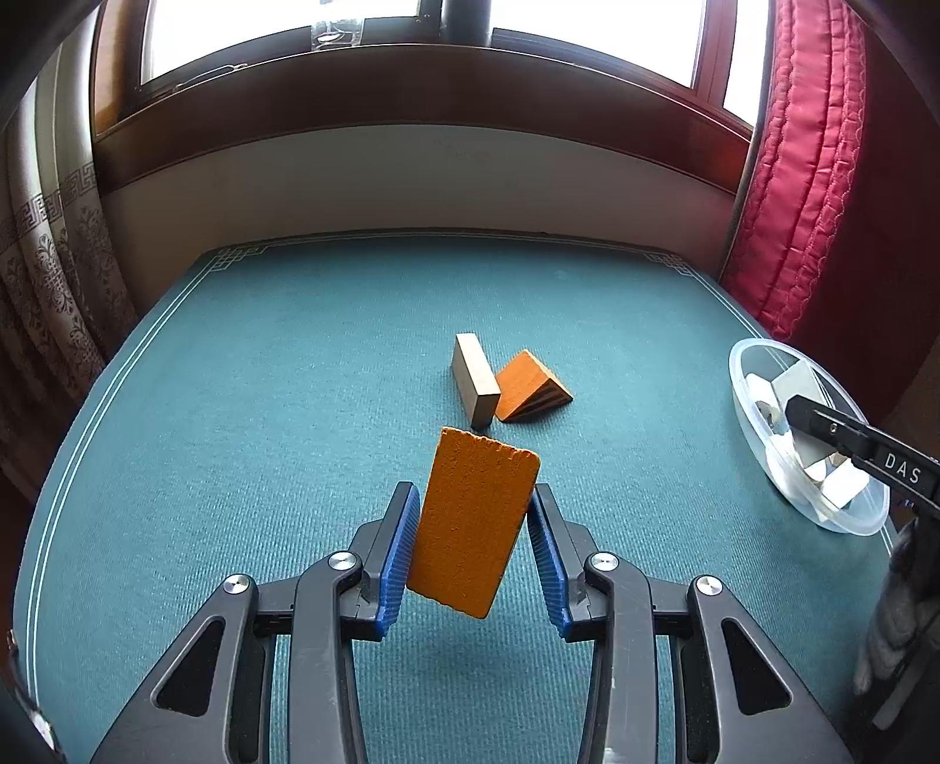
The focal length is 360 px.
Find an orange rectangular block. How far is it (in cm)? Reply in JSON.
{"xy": [473, 519], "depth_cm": 10.0}
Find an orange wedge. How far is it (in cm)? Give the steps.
Position in the image: (529, 387)
Edges: (514, 356), (537, 413)
Span in the image = sqrt((537 - 514)^2 + (413 - 356)^2) = 61 px
Real span: about 4.0 cm
Distance from the camera = focal length * real span / span in the image = 360 * 4.0 / 61 = 23.6 cm
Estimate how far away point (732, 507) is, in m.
0.184
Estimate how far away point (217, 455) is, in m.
0.183
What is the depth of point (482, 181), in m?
0.424
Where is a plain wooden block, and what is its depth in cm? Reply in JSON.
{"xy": [474, 379], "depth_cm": 20.9}
